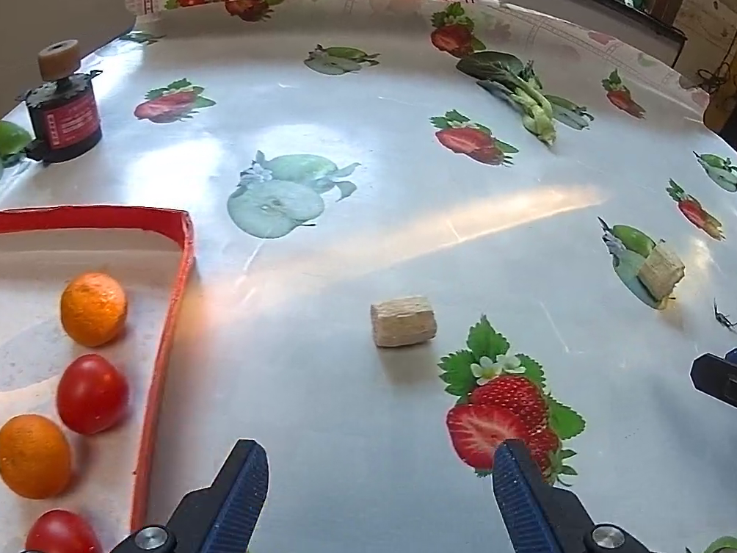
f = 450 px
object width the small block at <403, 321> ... 29 millimetres
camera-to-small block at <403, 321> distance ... 207 millimetres
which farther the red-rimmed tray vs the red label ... the red label
